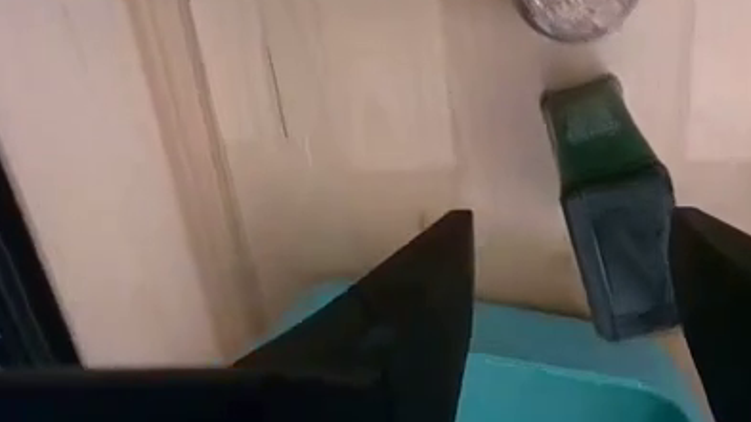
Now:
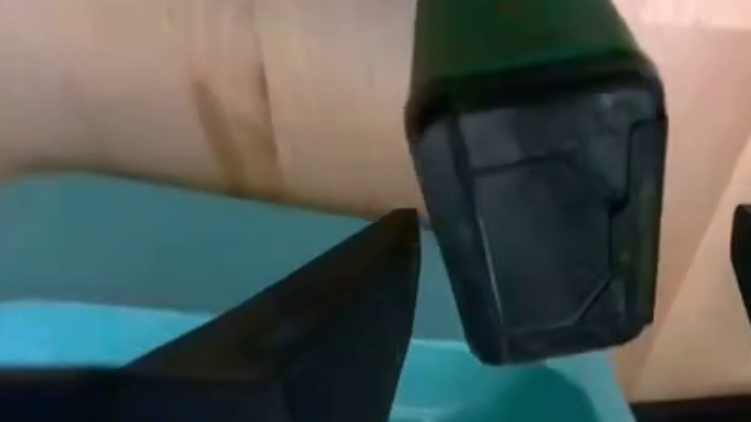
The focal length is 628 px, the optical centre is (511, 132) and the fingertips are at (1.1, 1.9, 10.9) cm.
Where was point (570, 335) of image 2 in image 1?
[644, 318]
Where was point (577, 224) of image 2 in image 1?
[641, 248]
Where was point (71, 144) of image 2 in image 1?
[346, 259]
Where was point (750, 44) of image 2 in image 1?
out of view
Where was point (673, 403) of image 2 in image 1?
out of view
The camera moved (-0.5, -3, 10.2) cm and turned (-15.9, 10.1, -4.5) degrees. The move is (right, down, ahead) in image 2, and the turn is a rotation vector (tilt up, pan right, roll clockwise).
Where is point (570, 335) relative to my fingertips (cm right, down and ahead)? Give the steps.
Same point in image 1: (644, 318)
Lens distortion: small
Corrected for the turn = (644, 318) rotated by (15.9, -10.1, 4.5) degrees = (520, 141)
Disparity in y = 141 - 335 = -194 px
Pixels from centre = 141 - 132 = 9 px
Depth = (focal length × move down - pixels from centre × move ahead) / disparity = (628 × (-3) - 9 × 10.2) / (-194) = (-1884 - 91.8) / (-194) = -1975.8 / (-194) = 10.2 cm
Right of the camera = (x - centre x) × depth / focal length = (570 - 511) × 10.2 / 628 = 1.0 cm
Down from the camera = (y - centre y) × depth / focal length = (335 - 132) × 10.2 / 628 = 3.3 cm
From the fingertips = (right, down, depth) - fingertips = (1.0, 3.3, 10.2) - (1.1, 1.9, 10.9) = (-0.1, 1.4, -0.7) cm
Between the fingers? maybe
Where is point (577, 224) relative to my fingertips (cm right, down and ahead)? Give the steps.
Same point in image 1: (641, 248)
Lens distortion: small
Corrected for the turn = (641, 248) rotated by (15.9, -10.1, 4.5) degrees = (525, 77)
Disparity in y = 77 - 224 = -147 px
Pixels from centre = 77 - 132 = -55 px
Depth = (focal length × move down - pixels from centre × move ahead) / disparity = (628 × (-3) - (-55) × 10.2) / (-147) = (-1884 - (-561)) / (-147) = -1323 / (-147) = 9.0 cm
Right of the camera = (x - centre x) × depth / focal length = (577 - 511) × 9.0 / 628 = 0.9 cm
Down from the camera = (y - centre y) × depth / focal length = (224 - 132) × 9.0 / 628 = 1.3 cm
From the fingertips = (right, down, depth) - fingertips = (0.9, 1.3, 9.0) - (1.1, 1.9, 10.9) = (-0.2, -0.6, -1.9) cm
Between the fingers? maybe
